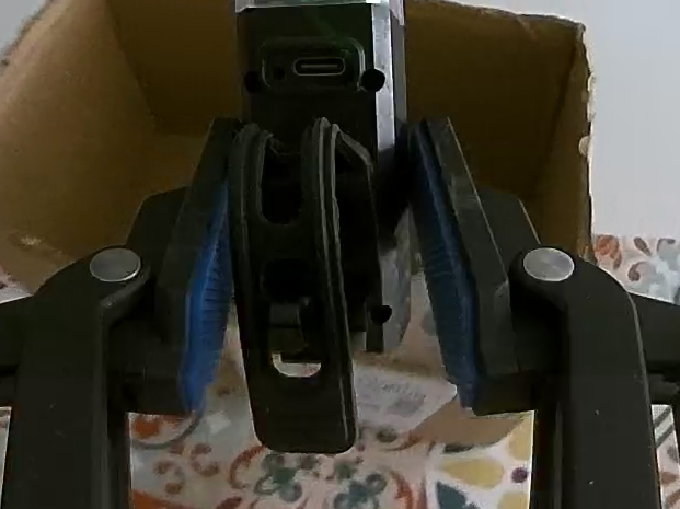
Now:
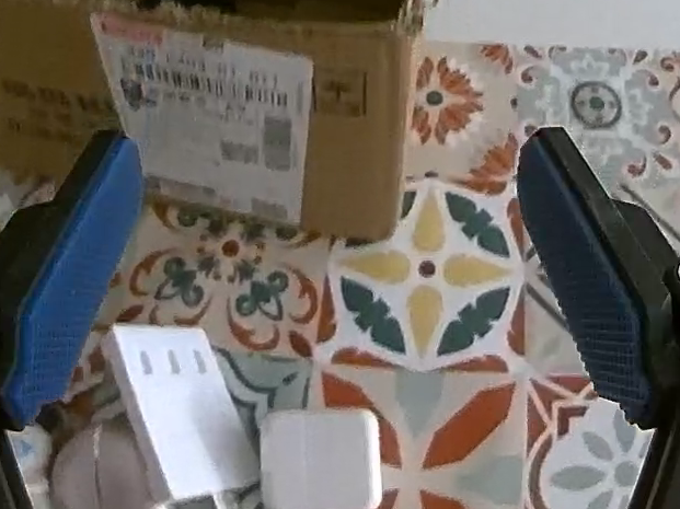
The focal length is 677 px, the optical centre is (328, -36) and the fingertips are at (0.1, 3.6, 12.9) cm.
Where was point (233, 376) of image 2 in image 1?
out of view
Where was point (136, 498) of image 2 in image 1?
out of view
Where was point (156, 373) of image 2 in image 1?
out of view
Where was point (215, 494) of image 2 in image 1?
out of view
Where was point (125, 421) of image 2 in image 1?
out of view
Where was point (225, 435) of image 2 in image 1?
out of view
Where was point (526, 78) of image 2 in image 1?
[633, 275]
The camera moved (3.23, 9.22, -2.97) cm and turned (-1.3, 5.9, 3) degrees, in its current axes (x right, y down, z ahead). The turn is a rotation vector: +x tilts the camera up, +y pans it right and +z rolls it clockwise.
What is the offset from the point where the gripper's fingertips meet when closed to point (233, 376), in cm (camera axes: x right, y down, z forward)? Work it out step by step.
Same point in image 1: out of view, so can't triangulate
Depth ≈ 25.2 cm
Right of the camera ≈ -4.1 cm
Down from the camera ≈ 17.8 cm
Offset = (right, down, depth) - fingertips = (-4.1, 17.8, 25.2) - (0.1, 3.6, 12.9) = (-4.2, 14.2, 12.3) cm
Between the fingers? no
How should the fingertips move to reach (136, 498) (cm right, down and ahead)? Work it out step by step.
Same point in image 1: out of view, so can't triangulate
Depth ≈ 18.7 cm
Right of the camera ≈ -7.2 cm
Down from the camera ≈ 20.0 cm
Offset = (right, down, depth) - fingertips = (-7.2, 20.0, 18.7) - (0.1, 3.6, 12.9) = (-7.3, 16.4, 5.8) cm
Between the fingers? no
